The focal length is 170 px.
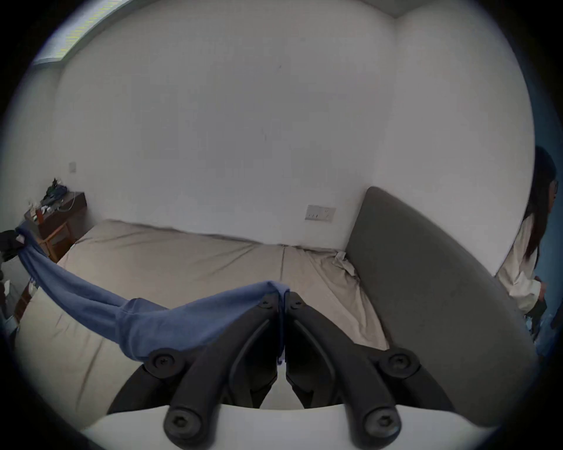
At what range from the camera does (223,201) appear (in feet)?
3.023

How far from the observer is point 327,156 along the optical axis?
32.84 inches

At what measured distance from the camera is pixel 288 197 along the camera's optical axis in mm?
940

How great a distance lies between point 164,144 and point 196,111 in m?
0.264

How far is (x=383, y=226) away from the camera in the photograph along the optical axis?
73.6 cm

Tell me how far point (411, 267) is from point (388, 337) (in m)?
0.331

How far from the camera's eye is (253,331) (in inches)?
2.65

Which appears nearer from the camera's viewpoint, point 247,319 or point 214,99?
point 247,319

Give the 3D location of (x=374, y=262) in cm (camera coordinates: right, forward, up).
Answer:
(48.2, 77.1, -19.0)

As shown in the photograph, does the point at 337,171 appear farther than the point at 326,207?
No

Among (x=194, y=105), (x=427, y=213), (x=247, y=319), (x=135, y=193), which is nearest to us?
(x=247, y=319)

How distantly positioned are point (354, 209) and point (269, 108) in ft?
2.526

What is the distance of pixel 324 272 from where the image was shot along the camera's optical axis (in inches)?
35.58

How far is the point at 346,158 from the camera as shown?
2.758 feet

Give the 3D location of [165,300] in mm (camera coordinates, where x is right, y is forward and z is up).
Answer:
(-490, 551, -318)

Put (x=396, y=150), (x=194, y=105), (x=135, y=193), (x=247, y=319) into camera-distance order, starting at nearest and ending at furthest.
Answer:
(x=247, y=319)
(x=194, y=105)
(x=396, y=150)
(x=135, y=193)

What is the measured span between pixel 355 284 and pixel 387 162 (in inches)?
28.46

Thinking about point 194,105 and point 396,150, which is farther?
point 396,150

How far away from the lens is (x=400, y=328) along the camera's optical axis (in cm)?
47.9

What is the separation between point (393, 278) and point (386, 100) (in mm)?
972

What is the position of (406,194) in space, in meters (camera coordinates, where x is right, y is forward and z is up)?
(0.604, 0.648, 0.152)

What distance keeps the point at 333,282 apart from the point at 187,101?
125.2 cm

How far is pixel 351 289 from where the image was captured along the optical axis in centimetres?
81.4
